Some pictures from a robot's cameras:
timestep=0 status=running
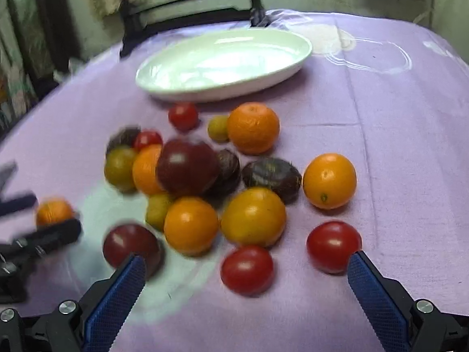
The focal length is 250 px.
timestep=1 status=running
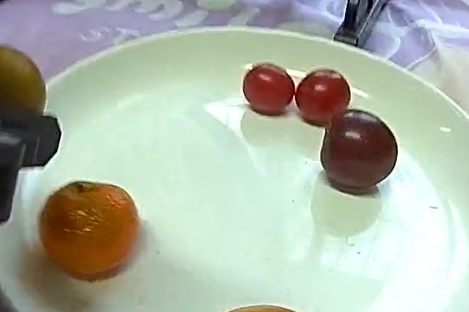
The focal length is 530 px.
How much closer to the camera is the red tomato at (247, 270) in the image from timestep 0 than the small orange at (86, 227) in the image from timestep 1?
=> 77 mm
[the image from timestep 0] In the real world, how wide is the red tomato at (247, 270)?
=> 30 mm
